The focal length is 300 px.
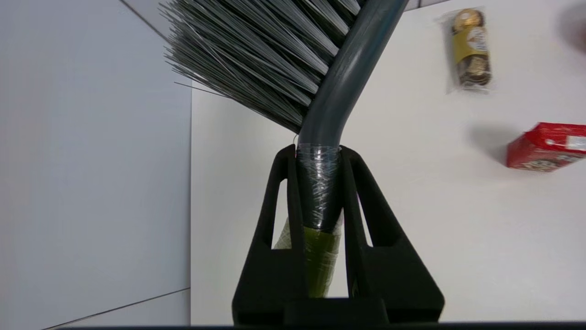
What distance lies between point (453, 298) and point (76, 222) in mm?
448

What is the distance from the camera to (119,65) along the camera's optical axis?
0.396 meters

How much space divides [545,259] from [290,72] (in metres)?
0.407

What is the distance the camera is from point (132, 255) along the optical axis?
1.253ft

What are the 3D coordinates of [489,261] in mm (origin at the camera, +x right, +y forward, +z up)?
(238, 363, -115)

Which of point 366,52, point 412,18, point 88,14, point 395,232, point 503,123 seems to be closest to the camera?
point 395,232

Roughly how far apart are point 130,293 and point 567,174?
1.851 feet

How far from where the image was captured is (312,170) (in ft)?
0.358

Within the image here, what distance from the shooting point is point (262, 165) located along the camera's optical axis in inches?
19.10

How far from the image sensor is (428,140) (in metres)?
0.417

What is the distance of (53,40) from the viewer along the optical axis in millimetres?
315

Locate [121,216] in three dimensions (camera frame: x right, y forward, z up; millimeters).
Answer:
(-224, 373, -60)

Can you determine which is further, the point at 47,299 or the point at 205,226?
the point at 205,226

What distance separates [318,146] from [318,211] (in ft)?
0.077

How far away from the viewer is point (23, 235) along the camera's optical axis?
268 mm

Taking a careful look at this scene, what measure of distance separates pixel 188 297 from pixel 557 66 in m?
0.631

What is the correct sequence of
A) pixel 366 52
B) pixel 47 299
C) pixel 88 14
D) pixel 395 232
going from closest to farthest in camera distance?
pixel 395 232 < pixel 366 52 < pixel 47 299 < pixel 88 14

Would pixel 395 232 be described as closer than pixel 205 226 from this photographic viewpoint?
Yes

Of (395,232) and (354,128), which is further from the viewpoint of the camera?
(354,128)

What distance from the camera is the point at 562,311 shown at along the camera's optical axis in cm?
33.2

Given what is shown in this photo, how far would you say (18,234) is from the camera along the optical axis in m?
0.264

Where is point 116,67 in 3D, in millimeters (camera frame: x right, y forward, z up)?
(-243, 393, 136)

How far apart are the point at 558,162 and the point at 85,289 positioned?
53.5 cm
